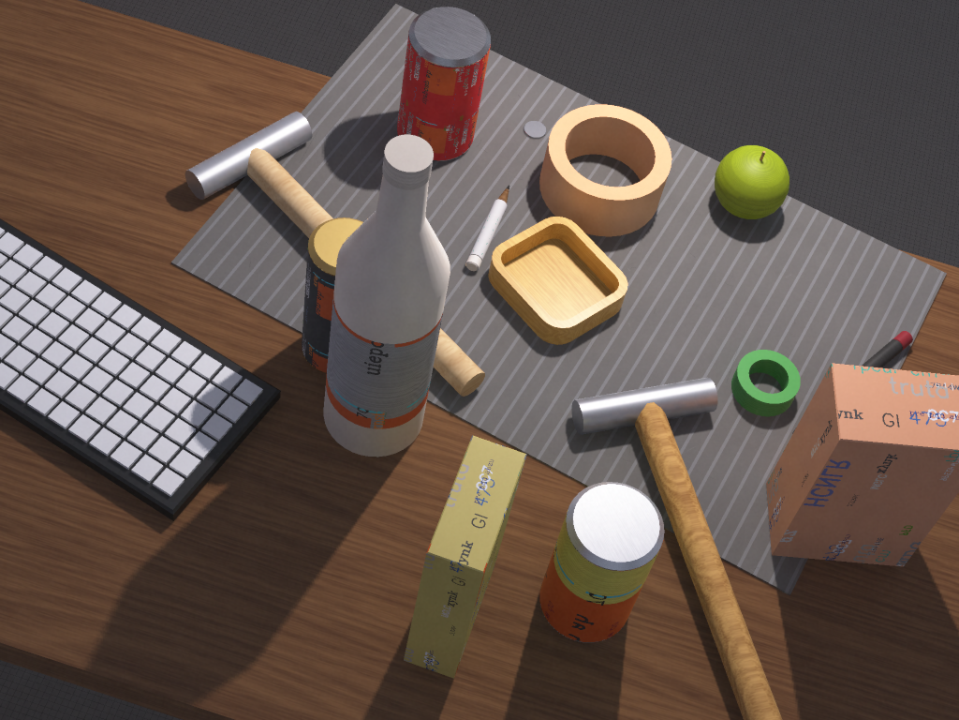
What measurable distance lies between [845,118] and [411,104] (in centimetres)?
147.7

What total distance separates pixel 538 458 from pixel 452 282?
17.3 centimetres

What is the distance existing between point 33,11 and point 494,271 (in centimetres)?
47.8

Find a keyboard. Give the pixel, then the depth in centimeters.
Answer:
(117, 379), 123.3 centimeters

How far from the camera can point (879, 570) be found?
123.9cm

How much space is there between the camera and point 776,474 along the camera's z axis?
4.065 ft

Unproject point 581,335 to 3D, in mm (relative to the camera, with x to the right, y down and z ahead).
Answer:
(81, -20, 1323)

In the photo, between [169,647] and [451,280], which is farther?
[451,280]

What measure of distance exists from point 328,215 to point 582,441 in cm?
27.5

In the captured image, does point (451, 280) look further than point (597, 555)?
Yes

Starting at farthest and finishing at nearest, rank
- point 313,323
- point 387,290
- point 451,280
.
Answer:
point 451,280
point 313,323
point 387,290

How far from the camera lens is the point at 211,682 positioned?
1126 millimetres

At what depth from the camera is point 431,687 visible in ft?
3.751

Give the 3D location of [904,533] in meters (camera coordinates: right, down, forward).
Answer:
(0.307, 0.126, 1.199)

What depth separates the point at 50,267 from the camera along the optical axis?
1.277 meters

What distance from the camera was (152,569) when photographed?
1.166m

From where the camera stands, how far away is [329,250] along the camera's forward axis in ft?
3.841

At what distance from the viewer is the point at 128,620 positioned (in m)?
1.143
